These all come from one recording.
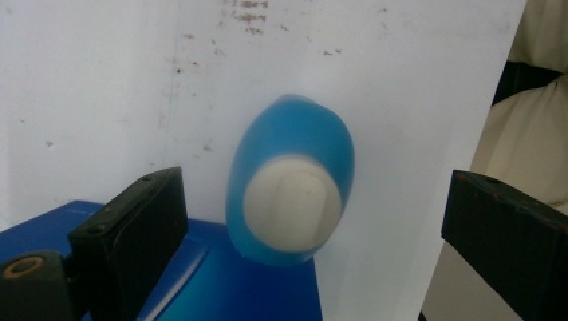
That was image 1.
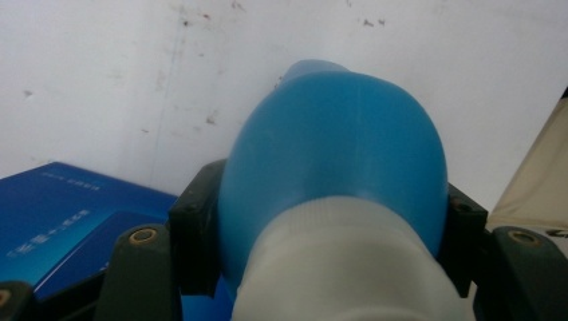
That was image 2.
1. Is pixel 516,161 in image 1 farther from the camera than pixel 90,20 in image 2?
Yes
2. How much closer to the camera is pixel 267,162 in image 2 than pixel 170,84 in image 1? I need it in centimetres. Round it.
19 cm
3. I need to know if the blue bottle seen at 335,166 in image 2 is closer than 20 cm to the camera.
Yes
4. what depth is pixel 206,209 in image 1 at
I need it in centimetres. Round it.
29 cm
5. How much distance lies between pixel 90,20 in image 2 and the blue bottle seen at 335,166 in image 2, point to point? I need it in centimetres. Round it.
25 cm
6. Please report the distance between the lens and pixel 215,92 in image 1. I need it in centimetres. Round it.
27 cm
